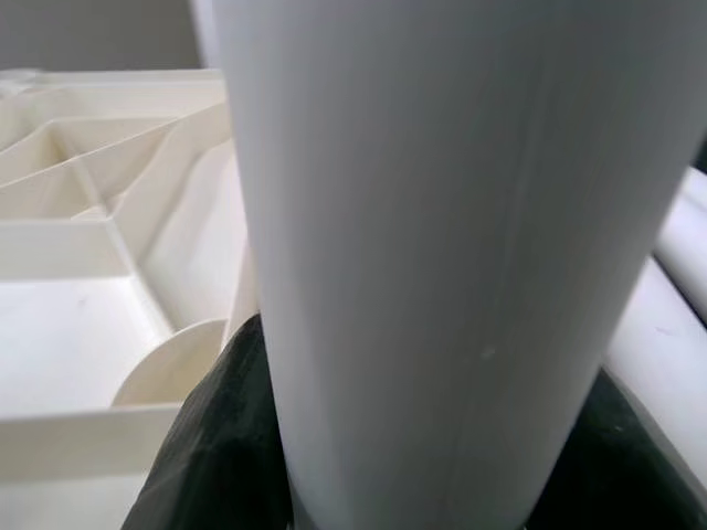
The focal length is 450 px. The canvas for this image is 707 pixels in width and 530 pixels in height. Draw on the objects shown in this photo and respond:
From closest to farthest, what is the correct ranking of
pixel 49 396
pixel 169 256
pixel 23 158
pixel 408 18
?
pixel 408 18 < pixel 49 396 < pixel 169 256 < pixel 23 158

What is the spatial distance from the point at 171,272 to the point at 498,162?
8.34 inches

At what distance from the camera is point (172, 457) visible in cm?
5.5

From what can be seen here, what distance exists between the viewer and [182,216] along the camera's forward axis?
28.3 centimetres

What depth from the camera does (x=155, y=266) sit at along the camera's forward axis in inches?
9.18

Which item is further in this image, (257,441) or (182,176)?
(182,176)

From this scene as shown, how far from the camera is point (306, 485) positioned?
6.0 centimetres

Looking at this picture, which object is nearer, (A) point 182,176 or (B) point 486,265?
(B) point 486,265

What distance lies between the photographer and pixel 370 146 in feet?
0.158

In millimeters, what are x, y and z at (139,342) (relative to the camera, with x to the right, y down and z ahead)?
(-89, 35, 187)

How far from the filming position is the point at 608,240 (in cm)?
5.3

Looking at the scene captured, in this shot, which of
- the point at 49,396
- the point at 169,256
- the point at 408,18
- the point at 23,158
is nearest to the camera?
the point at 408,18

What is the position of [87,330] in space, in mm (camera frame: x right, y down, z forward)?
(-115, 31, 195)

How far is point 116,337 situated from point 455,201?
0.184 metres

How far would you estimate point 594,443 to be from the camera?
60mm

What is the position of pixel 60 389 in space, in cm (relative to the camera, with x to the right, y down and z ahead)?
(-11.0, 4.9, 16.8)

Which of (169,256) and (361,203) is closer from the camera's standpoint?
(361,203)

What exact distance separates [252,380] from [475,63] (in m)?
0.048

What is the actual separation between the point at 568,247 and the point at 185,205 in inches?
11.08

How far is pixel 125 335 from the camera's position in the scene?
19.1 cm

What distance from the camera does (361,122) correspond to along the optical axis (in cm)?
4.8

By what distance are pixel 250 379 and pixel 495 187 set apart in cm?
4.1

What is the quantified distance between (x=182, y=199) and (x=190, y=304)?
12.3 centimetres
